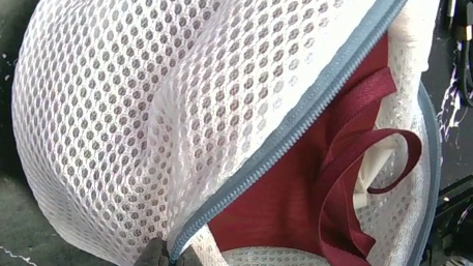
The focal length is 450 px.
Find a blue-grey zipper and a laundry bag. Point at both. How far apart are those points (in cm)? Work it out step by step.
Blue-grey zipper: pixel (382, 12), depth ≈ 11.2 cm
Laundry bag: pixel (224, 119), depth ≈ 11.8 cm
Offset in the image plane ≈ 4.7 cm
Depth offset = 11.8 − 11.2 = 0.6 cm
Straight-line distance = √(offset in the image plane² + depth offset²) = √(4.7² + 0.6²) = 4.7 cm
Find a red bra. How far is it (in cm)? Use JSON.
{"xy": [294, 212], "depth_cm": 20.1}
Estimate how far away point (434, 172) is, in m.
0.202
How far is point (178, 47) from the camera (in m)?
0.140
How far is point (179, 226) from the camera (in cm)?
12.5
